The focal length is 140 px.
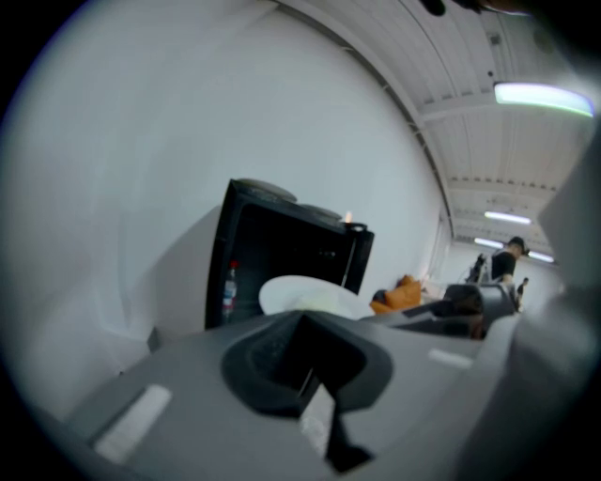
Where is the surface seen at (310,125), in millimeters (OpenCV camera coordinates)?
(46, -650, 663)

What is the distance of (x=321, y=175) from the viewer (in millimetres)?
750

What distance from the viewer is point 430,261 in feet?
7.951

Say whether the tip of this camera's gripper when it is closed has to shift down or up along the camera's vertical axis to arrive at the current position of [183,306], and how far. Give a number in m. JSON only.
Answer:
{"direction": "down", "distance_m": 0.243}

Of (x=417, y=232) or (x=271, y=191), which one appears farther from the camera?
(x=417, y=232)

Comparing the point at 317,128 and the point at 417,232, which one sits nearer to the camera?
the point at 317,128

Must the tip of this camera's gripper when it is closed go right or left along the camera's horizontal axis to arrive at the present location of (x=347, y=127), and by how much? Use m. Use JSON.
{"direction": "right", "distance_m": 0.307}

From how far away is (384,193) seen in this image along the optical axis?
109.1 centimetres

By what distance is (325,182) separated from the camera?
30.28 inches

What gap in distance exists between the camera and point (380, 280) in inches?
50.26

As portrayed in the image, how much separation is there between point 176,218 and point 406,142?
2.215m

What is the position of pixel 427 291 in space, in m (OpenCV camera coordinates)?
(2.081, 0.841, 1.815)

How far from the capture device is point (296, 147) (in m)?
0.650

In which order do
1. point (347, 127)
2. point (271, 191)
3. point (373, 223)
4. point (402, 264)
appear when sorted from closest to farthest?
point (271, 191) < point (347, 127) < point (373, 223) < point (402, 264)

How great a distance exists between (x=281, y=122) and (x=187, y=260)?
2.548 ft

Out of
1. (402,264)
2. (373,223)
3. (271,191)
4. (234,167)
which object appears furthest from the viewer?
(402,264)

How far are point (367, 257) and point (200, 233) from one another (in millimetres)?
625

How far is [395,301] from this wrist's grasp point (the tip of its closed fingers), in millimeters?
1502

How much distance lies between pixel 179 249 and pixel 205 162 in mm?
369

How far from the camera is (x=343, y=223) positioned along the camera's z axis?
40.7 centimetres

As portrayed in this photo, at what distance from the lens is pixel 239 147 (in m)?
0.520

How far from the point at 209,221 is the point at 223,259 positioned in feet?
1.241

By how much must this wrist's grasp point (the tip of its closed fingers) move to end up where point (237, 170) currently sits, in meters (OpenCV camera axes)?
(-0.285, -0.355, 0.425)

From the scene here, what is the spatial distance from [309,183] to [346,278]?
1.738ft

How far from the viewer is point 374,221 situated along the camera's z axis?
3.473ft

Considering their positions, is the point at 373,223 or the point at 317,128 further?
the point at 373,223

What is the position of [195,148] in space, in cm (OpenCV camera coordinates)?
(-42.3, -36.8, 42.5)
